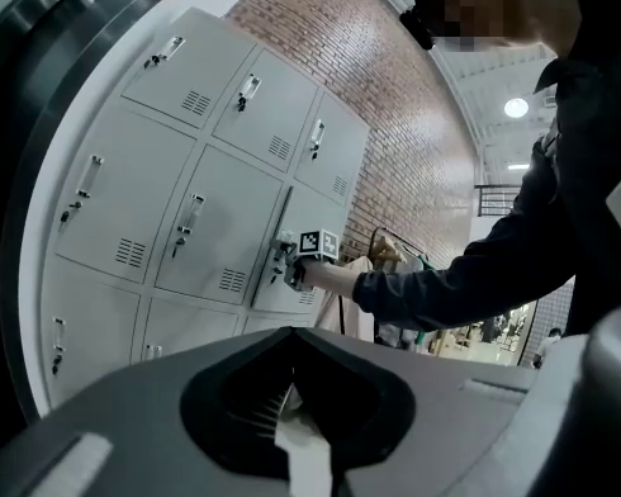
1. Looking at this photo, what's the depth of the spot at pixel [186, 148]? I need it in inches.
16.0 in.
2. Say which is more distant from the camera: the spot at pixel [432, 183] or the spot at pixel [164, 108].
The spot at pixel [432, 183].
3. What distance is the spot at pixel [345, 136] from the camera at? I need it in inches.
28.2 in.
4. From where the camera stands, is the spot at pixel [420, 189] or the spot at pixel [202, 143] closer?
The spot at pixel [202, 143].
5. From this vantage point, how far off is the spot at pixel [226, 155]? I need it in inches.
18.5 in.
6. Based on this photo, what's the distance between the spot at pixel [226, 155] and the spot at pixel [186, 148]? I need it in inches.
4.3 in.
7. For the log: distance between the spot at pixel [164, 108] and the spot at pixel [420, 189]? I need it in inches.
90.4 in.
